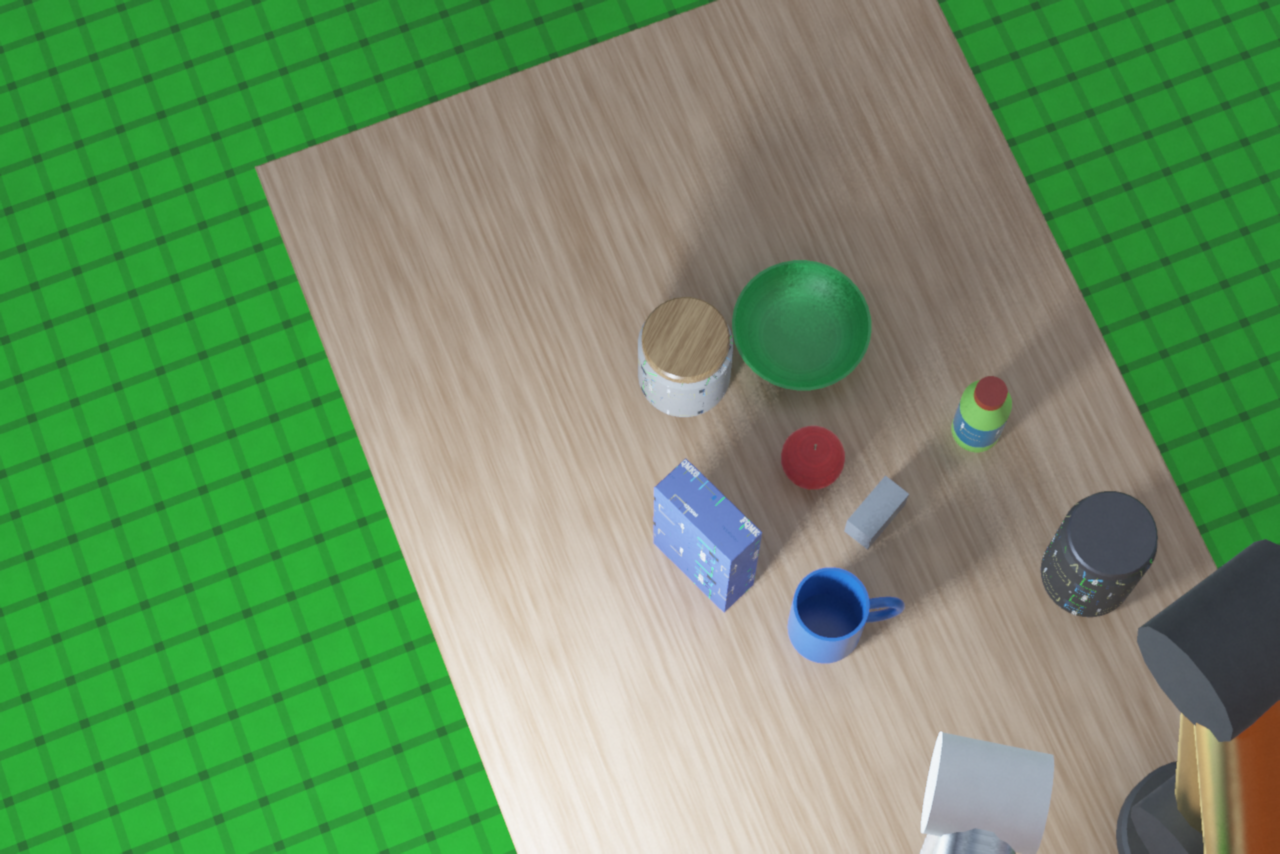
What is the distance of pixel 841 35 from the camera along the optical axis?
8.081ft

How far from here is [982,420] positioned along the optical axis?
224.3cm

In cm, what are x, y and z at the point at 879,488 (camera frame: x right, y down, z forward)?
(22.6, 5.8, 227.0)

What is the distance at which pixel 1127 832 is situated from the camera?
2.170 metres

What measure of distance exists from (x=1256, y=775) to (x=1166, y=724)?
0.457 metres

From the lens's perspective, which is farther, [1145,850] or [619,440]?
[619,440]

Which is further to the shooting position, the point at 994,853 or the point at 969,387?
the point at 969,387

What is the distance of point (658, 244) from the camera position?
2.390m

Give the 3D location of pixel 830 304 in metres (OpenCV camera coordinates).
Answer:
(0.187, -0.120, 2.361)

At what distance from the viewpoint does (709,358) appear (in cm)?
224.0

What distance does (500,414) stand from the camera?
2334mm

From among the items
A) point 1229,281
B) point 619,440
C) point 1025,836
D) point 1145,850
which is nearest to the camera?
point 1025,836

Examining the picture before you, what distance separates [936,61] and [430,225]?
0.542 m

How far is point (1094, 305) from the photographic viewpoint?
316.3 centimetres

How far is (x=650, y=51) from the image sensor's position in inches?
96.76

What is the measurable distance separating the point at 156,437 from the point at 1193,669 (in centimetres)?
171.9

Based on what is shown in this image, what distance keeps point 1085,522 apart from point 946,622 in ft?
0.615
